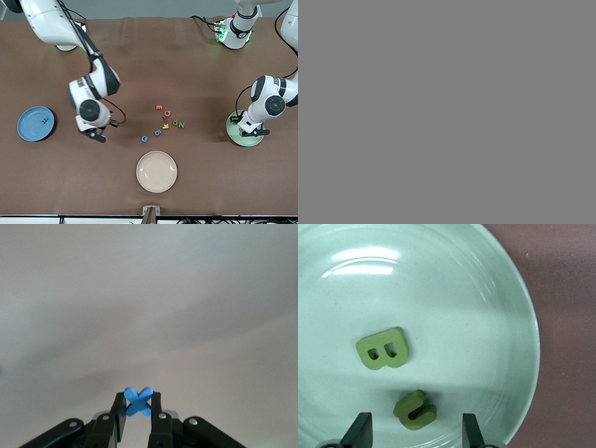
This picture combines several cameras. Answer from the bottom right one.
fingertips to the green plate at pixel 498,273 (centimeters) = 11
